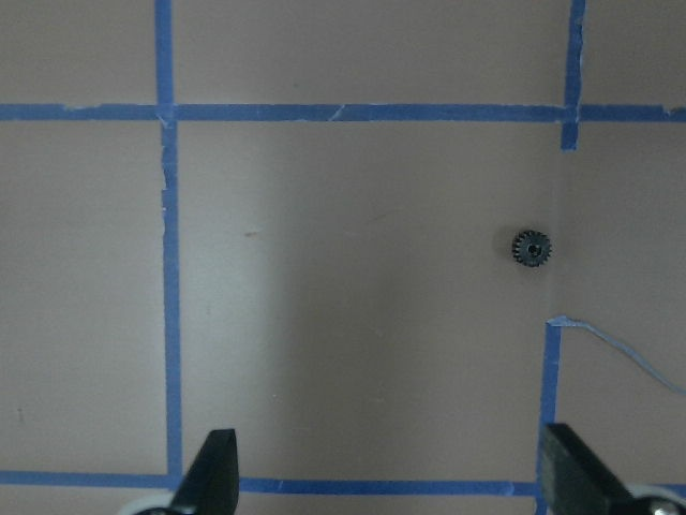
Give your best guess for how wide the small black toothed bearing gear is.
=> 2.3cm
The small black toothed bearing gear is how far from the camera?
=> 30.2cm
